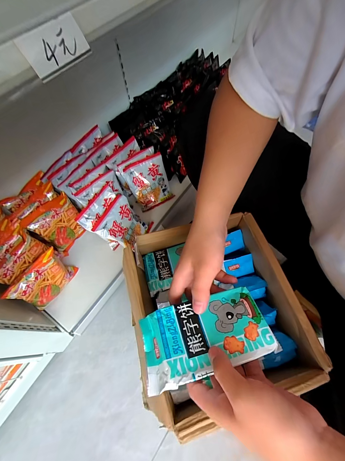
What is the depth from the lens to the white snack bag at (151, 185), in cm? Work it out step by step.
Opposite edges: (140, 159), (159, 204)
Real span across the line of sight: about 15.7 cm
Apparent span = sqrt((159 - 140)^2 + (204 - 159)^2) = 49 px
Focal length: about 210 px
Distance from the camera = focal length * real span / apparent span = 210 * 15.7 / 49 = 67.3 cm
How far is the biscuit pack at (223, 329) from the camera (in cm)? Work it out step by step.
Opposite edges: (147, 384), (274, 335)
Real span across the line of sight: about 17.0 cm
Apparent span = sqrt((274 - 147)^2 + (384 - 335)^2) = 136 px
Distance from the camera = focal length * real span / apparent span = 210 * 17.0 / 136 = 26.2 cm
